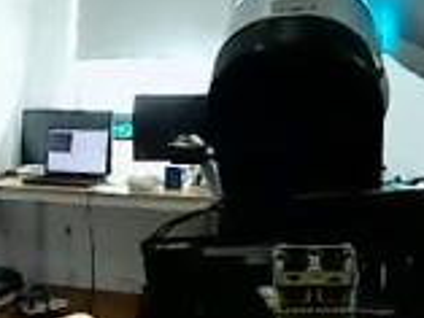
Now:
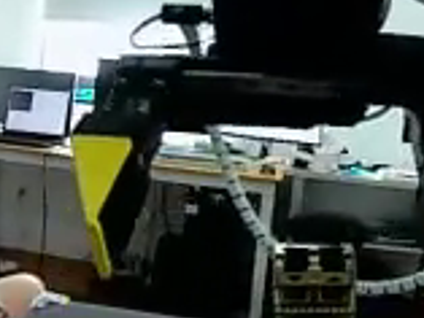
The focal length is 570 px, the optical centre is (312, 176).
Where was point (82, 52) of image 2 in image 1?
[117, 89]
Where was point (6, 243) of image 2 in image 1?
[56, 281]
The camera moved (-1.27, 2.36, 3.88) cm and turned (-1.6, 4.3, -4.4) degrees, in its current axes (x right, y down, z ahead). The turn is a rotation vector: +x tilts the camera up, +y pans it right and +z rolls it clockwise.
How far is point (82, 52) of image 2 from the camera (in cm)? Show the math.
Match in image 1: (117, 89)
Lens distortion: too large to triangulate
Depth by eye: about 289.5 cm
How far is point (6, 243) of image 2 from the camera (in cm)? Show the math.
Match in image 1: (56, 281)
Lens distortion: too large to triangulate
Depth by eye: about 280.7 cm
